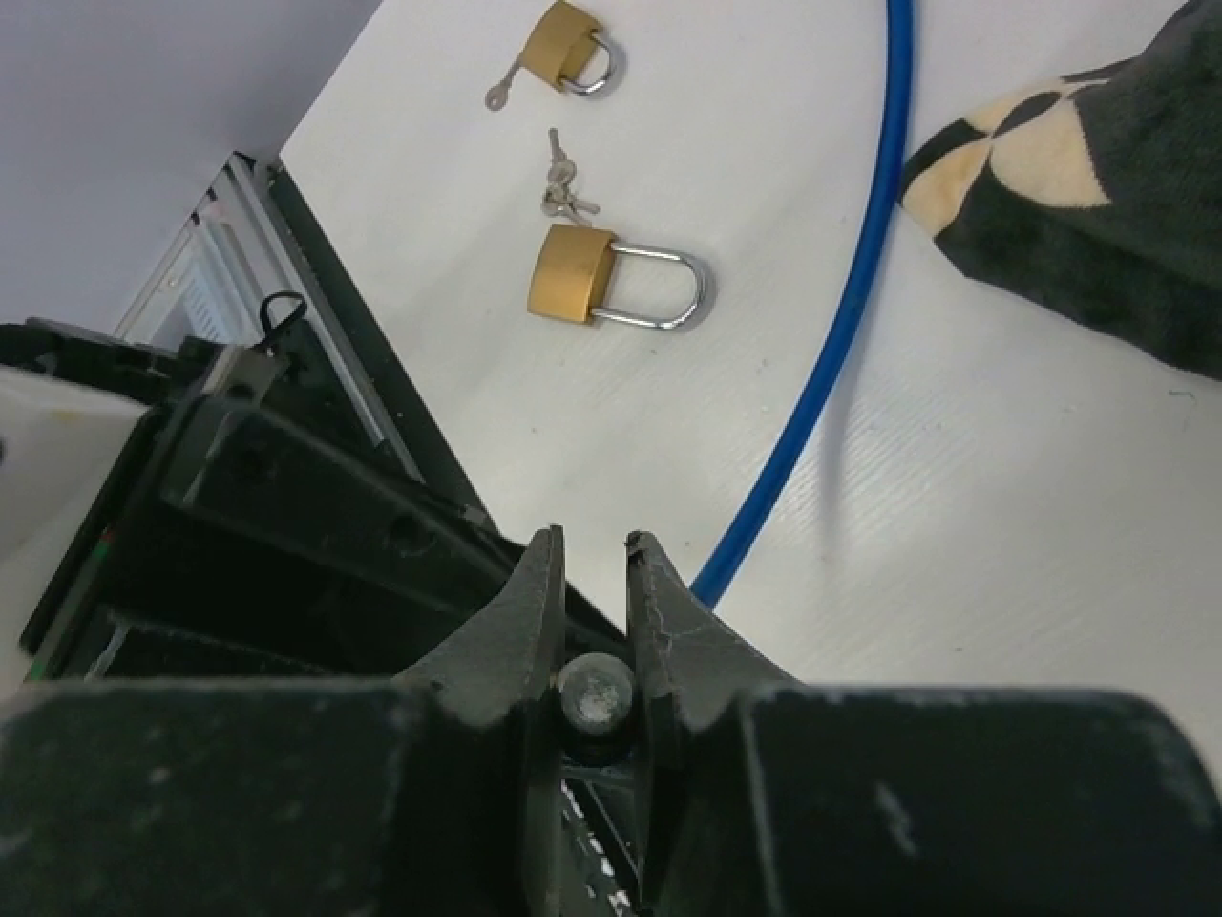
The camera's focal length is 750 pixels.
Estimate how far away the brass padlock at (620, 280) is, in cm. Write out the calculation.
Actual span ≈ 4.6 cm
Opposite edges: (613, 320), (628, 245)
Span in the image = √((628 − 613)² + (320 − 245)²) = 76 px
Distance from the camera = focal length × actual span ÷ span in the image = 750 × 4.6 ÷ 76 = 45.4 cm
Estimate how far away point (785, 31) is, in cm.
40.7
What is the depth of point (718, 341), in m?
0.407
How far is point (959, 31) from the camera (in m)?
0.359
